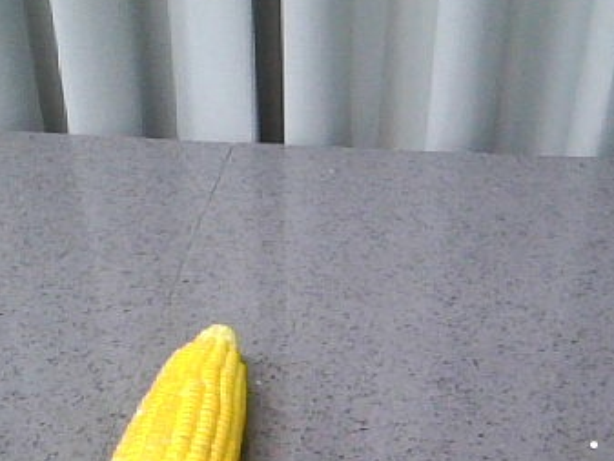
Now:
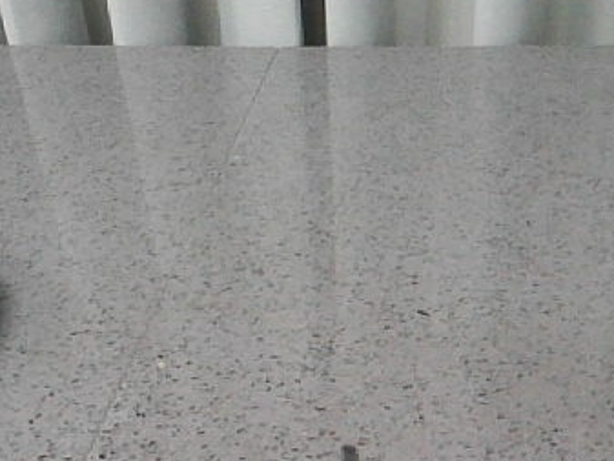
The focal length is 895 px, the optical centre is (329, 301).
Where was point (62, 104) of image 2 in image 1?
[12, 203]
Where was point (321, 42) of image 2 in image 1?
[277, 140]
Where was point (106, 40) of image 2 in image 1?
[60, 129]
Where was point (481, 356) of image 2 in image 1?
out of view
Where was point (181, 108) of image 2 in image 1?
[134, 212]
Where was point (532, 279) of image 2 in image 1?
[478, 429]
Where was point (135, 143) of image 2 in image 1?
[86, 252]
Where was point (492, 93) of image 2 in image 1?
[443, 207]
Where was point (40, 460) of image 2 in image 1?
out of view
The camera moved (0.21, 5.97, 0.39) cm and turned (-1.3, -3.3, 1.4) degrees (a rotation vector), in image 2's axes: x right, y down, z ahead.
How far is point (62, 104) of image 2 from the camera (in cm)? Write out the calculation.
Match in image 1: (12, 203)
Lens distortion: small
Without the rotation = (12, 203) rotated by (1.3, 3.3, -1.4) degrees = (66, 191)
Shift in y = 191 - 104 = 87 px
Pixels from centre = 191 - 301 = -110 px
Depth = (focal length × move down - pixels from centre × move ahead) / shift = (895 × 5.97 - (-110) × 0.39) / 87 = (5343.15 - (-42.9)) / 87 = 5386.05 / 87 = 61.9 cm
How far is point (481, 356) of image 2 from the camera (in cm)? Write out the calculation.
Match in image 1: out of view, so can't triangulate
Estimated depth ≈ 37.6 cm
